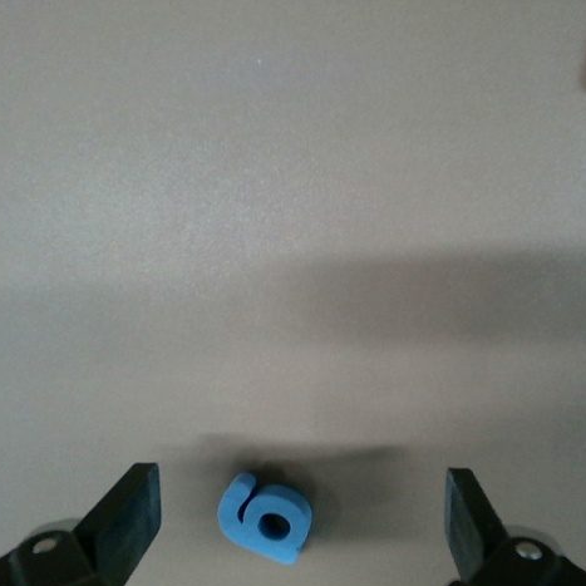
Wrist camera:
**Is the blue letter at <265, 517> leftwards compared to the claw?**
yes

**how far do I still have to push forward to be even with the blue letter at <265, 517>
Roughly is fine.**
around 1 centimetre

